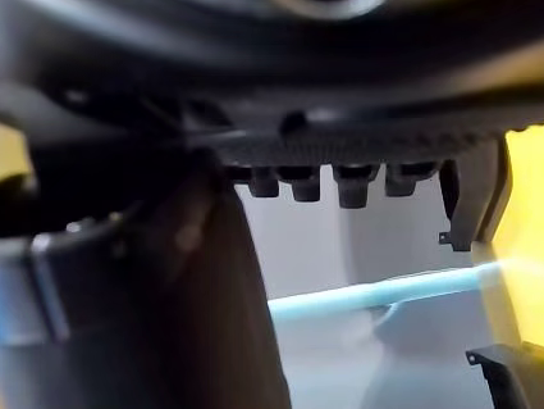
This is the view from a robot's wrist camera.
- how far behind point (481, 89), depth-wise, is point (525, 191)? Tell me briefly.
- 2.5 inches more distance.
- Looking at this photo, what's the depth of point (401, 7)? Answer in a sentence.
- It's roughly 2.8 inches from the lens.
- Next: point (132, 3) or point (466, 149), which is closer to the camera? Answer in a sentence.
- Point (466, 149) sits closer.
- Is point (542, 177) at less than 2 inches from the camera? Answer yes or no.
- No.
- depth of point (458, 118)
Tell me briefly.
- Depth: 1.9 inches.
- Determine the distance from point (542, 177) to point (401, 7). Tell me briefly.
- About 2.5 inches apart.
